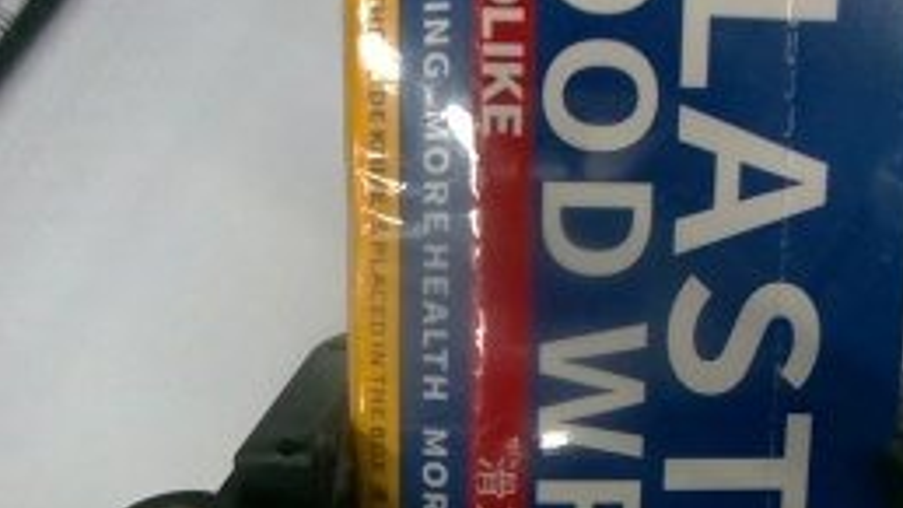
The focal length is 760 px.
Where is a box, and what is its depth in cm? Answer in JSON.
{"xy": [635, 99], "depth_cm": 6.0}
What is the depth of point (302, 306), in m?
0.239
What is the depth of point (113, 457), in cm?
23.4
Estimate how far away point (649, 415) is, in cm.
6.4
